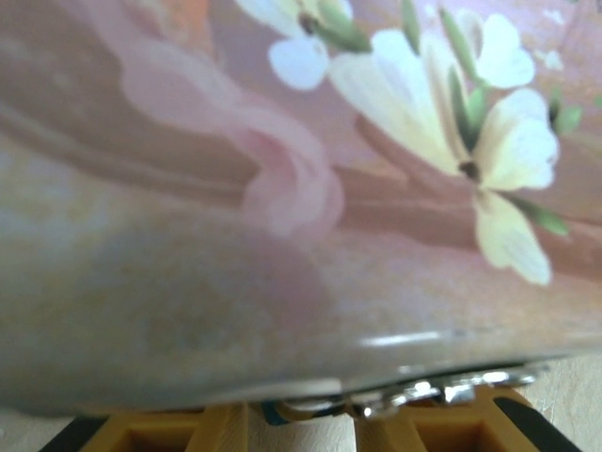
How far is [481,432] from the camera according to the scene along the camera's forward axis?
0.180ft

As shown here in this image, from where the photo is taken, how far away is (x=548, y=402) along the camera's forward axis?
136mm

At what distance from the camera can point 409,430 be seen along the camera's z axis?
5.8cm

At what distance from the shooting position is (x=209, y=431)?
0.193 ft

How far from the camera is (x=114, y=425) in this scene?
0.190 ft

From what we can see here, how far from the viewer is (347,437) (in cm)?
5.4

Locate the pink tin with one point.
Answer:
(282, 188)

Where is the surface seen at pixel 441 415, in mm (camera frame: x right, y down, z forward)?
(23, 31, 58)

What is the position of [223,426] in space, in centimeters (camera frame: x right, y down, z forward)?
(-1.2, 3.3, 5.9)

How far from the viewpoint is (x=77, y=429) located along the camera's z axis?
0.189 feet

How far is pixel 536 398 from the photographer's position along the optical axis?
0.440 ft
